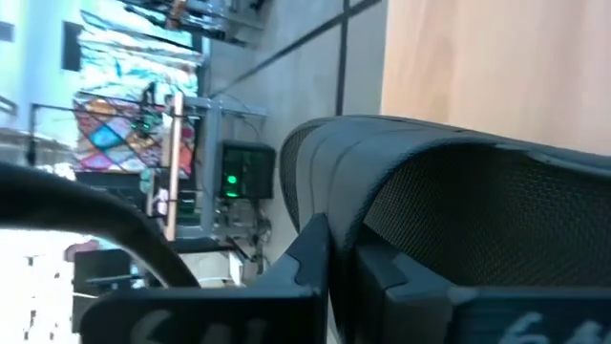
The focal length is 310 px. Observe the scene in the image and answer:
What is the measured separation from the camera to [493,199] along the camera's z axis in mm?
120

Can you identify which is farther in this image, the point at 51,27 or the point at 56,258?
the point at 51,27

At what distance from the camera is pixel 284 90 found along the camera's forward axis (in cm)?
267.4

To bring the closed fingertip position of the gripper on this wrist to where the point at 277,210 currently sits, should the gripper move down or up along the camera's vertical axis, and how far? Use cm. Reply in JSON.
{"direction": "down", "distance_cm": 29.4}

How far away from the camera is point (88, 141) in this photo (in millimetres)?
3708

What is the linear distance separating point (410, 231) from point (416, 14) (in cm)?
22.7

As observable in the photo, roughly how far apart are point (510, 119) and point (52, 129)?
190.47 inches

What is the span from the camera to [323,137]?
5.25 inches

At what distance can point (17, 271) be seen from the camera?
120.11 inches

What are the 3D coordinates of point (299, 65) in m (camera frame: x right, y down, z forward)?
(-0.067, -0.878, 2.477)

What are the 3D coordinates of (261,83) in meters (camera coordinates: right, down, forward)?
(-0.469, -0.922, 3.117)

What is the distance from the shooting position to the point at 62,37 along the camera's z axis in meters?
3.883

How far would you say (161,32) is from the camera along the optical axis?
4621mm

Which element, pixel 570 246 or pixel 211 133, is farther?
pixel 211 133

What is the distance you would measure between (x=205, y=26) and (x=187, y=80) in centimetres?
179.1

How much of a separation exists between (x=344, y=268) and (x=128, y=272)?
3.029m

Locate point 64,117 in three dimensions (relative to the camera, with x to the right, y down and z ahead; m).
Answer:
(-3.028, -0.721, 3.804)

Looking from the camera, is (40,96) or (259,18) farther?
(40,96)

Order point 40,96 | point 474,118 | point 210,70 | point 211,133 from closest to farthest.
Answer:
point 474,118 → point 211,133 → point 40,96 → point 210,70

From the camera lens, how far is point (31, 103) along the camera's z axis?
367.2 cm

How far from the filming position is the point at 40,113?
370.7cm

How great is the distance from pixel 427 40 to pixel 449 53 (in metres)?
0.028

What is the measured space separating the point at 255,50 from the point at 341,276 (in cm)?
355.2

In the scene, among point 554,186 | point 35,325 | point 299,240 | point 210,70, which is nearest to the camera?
point 299,240

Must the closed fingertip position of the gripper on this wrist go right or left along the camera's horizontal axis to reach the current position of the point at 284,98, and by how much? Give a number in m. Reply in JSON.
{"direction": "left", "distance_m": 0.205}

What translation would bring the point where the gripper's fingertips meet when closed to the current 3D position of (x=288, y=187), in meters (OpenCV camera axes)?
(-0.021, -0.012, 0.062)

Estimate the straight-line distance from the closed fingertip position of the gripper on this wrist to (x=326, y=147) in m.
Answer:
0.032
